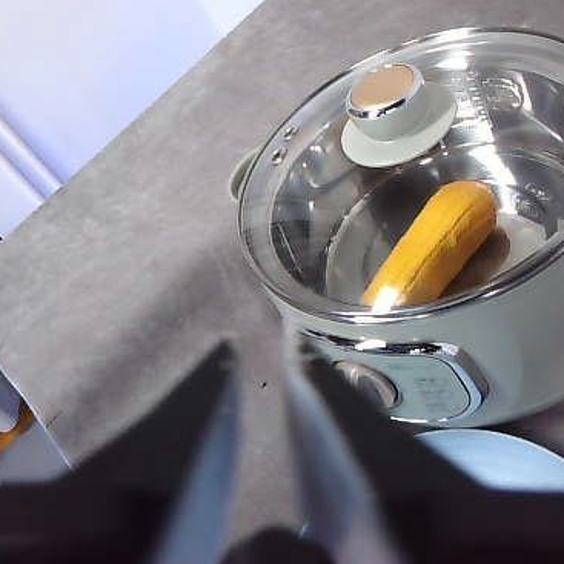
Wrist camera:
### To slide the plate at (497,458) to the nearest side edge of the photo, which way should it move, left or right?
A) right B) left
A) right

### Which sideways direction, left or right, would not bring the gripper nearer to the corn as the camera sees it?
A) right B) left
B) left

### Facing the lens head-on, would the plate at (497,458) be off to your right or left?
A) right B) left
B) left

